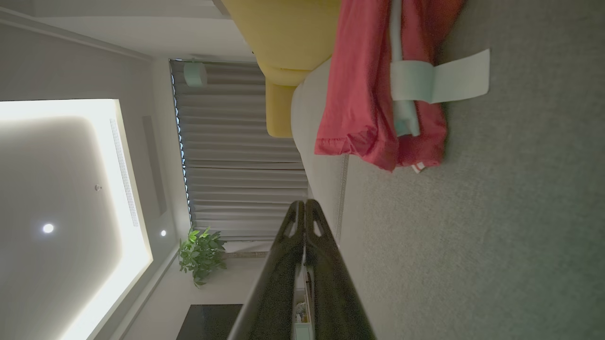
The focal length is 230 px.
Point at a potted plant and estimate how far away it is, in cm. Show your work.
Position in the image: (200, 249)
Opposite edges: (180, 270), (220, 239)
Apparent size = √((220 − 180)² + (270 − 239)²) = 51 px
True size ≈ 74.6 cm
Depth = focal length × true size / apparent size = 230 × 74.6 / 51 = 336.4 cm
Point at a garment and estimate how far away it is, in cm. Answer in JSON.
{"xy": [356, 132], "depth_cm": 17.7}
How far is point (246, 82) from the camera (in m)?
3.37
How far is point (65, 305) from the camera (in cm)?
202.9
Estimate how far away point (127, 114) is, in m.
2.77
